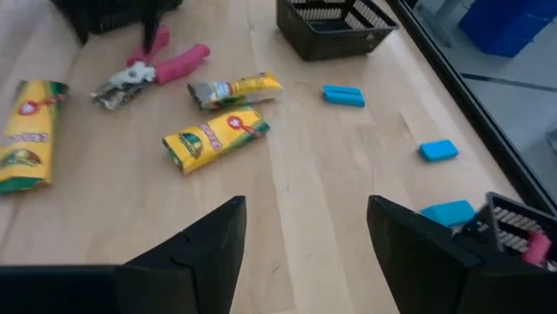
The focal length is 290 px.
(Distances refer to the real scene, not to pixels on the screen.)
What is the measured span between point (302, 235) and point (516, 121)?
2.637 metres

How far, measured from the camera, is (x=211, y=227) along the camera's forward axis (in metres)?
0.078

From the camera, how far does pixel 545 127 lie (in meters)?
2.217

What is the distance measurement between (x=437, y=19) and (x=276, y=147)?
129.75 inches

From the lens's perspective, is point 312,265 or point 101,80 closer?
point 312,265

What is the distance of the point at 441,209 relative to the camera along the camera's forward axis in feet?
0.934

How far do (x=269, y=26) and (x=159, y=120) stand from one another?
23.9 centimetres

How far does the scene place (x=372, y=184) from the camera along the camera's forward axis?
295 millimetres

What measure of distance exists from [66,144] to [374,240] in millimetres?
252

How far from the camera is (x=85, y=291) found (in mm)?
36

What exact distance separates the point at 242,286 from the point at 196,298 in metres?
0.160

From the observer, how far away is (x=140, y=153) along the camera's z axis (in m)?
0.249

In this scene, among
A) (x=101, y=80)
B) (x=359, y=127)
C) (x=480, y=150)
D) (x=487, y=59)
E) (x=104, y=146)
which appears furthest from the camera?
(x=487, y=59)

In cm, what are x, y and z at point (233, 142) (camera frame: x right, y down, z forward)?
(-4.0, -1.3, 26.3)

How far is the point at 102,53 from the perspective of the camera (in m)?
0.307

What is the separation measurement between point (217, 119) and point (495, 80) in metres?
3.002

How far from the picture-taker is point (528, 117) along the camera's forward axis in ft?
7.384

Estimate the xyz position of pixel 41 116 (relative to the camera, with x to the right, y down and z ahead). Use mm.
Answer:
(-183, -31, 223)

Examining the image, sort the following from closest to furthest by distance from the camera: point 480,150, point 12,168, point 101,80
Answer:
point 12,168 → point 101,80 → point 480,150

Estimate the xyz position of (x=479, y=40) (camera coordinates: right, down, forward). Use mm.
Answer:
(1951, -1132, 2796)

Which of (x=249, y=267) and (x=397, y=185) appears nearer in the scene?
(x=249, y=267)

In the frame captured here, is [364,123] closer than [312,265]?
No

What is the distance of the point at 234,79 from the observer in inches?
13.24
